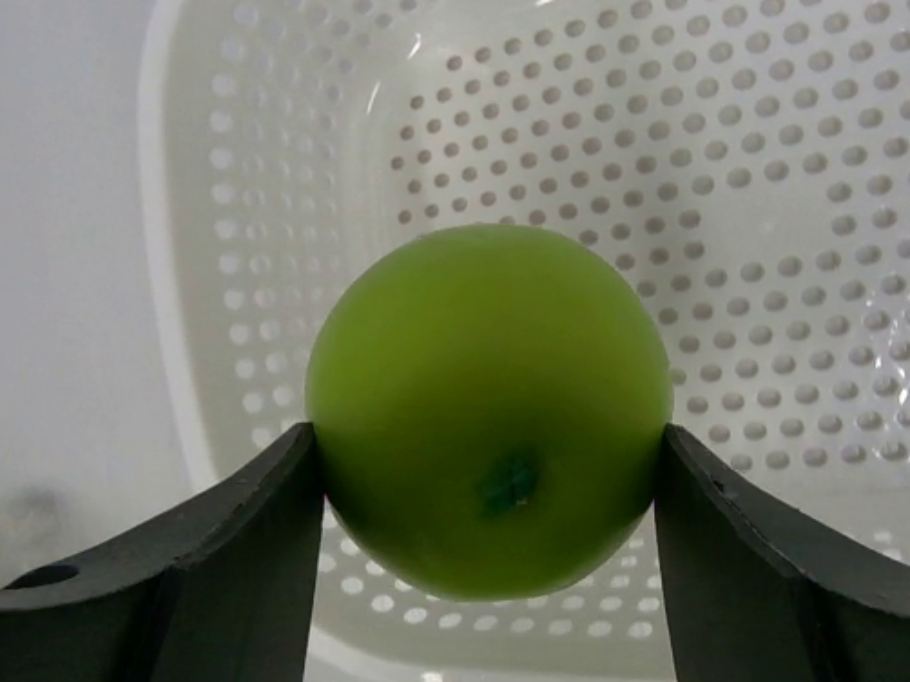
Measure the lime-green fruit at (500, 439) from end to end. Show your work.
Physical size ≈ 6.8 cm
Endpoints: (449, 231), (538, 593)
Apparent size = √((538 - 449)² + (593 - 231)²) = 373 px
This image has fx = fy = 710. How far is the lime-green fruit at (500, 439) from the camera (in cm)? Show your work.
Depth = focal length × physical size / apparent size = 710 × 6.8 / 373 = 12.9 cm
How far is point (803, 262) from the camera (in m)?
0.231
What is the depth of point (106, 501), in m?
0.345
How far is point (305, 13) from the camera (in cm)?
23.8
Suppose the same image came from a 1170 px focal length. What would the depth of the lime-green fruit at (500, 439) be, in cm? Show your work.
Depth = focal length × physical size / apparent size = 1170 × 6.8 / 373 = 21.3 cm
